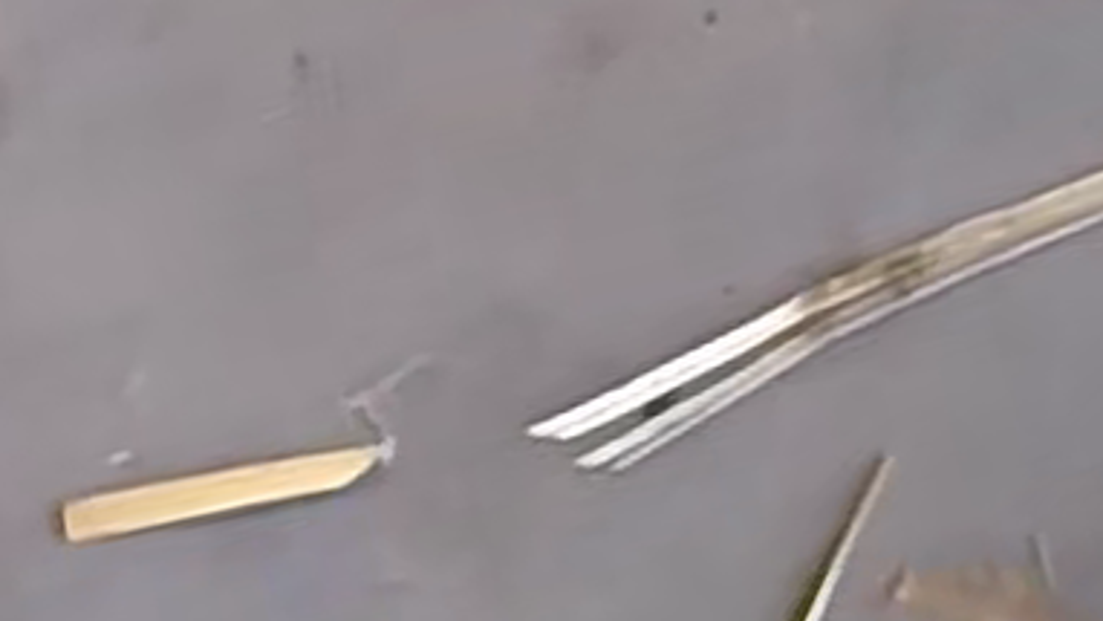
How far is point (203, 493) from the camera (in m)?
0.504
